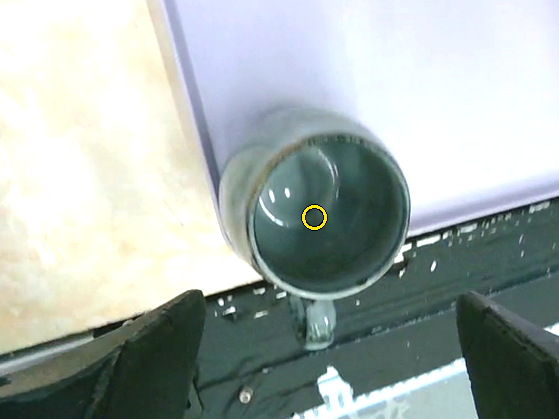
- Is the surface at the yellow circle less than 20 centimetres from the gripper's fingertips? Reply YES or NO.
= YES
